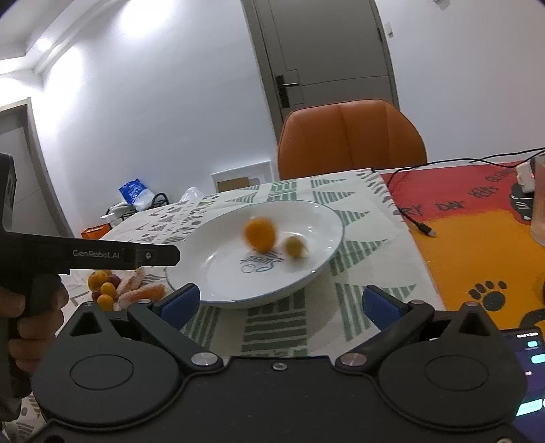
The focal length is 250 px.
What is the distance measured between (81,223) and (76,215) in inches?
4.46

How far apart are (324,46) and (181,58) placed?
3.356 ft

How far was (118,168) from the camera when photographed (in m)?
1.921

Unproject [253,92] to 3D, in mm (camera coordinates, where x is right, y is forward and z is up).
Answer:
(-178, 1565, 899)

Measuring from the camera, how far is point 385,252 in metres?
0.256

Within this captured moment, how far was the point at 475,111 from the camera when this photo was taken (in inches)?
26.67

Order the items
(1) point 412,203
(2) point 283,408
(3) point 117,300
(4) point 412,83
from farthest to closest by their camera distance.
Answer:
(4) point 412,83
(1) point 412,203
(3) point 117,300
(2) point 283,408

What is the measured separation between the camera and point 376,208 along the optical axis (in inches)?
13.63

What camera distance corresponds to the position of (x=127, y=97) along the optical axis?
1627 millimetres

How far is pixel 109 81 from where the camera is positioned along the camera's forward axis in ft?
5.113

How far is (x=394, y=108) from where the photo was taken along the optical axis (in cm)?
71.9

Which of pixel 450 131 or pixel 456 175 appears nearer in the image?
pixel 456 175

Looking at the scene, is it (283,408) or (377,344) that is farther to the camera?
(377,344)

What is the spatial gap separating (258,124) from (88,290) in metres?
1.570

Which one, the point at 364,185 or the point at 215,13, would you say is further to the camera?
the point at 215,13

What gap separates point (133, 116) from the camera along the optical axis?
170.0 centimetres

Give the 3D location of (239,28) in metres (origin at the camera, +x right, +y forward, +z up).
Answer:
(-0.281, 1.351, 1.352)

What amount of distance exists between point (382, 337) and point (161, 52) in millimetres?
2141

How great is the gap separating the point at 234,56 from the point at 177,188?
1123 mm

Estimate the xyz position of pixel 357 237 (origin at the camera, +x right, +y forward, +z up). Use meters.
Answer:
(0.095, 0.304, -0.015)

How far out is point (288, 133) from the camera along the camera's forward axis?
0.750 metres

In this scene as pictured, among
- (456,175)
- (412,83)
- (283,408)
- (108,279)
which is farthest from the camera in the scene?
(412,83)

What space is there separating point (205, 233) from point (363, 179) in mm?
309
